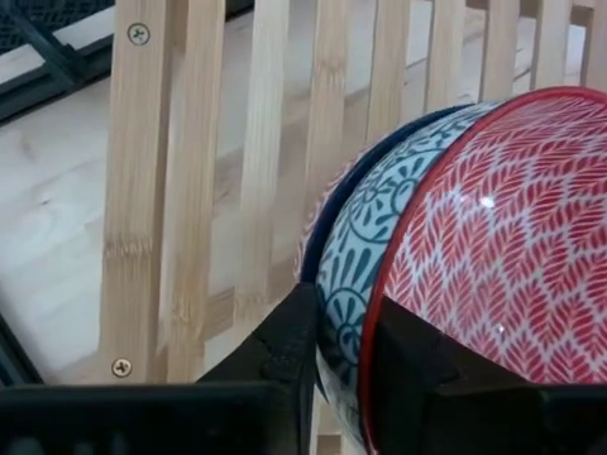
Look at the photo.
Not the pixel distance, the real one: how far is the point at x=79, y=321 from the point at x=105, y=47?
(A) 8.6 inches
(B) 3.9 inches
A
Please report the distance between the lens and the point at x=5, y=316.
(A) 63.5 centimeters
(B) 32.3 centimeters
B
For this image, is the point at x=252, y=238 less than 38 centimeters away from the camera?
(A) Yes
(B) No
A
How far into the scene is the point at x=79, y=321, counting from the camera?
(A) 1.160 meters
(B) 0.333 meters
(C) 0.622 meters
B
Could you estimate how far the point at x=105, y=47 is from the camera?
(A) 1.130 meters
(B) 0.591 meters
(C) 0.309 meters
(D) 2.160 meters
C
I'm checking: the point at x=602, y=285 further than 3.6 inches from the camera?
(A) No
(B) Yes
B
